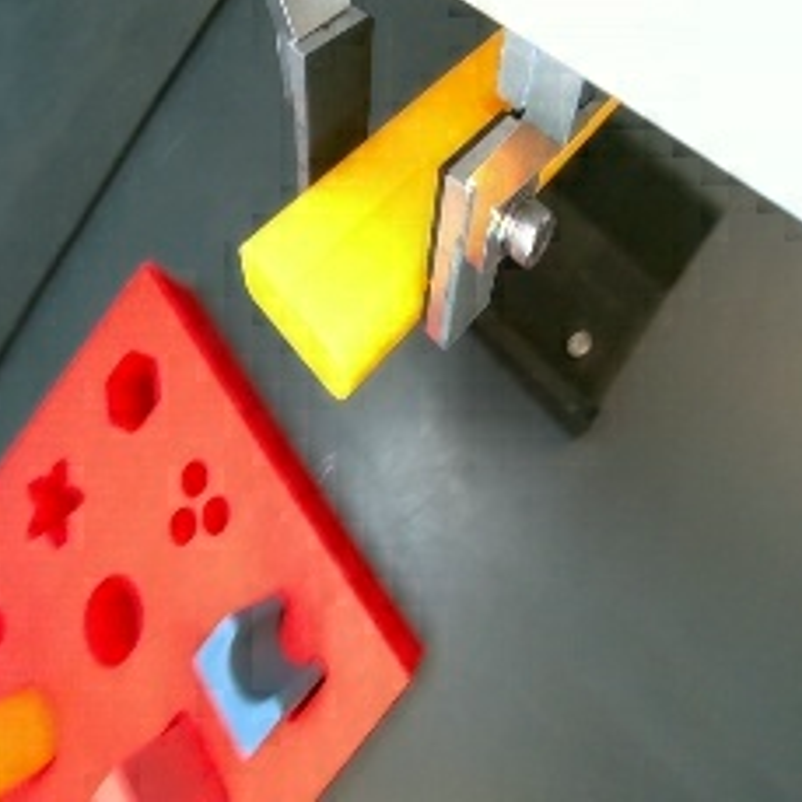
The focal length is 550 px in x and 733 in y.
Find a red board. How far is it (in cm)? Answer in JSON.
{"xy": [152, 499], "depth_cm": 30.3}
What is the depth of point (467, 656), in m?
0.296
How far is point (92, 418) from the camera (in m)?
0.320
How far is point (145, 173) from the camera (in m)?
0.395
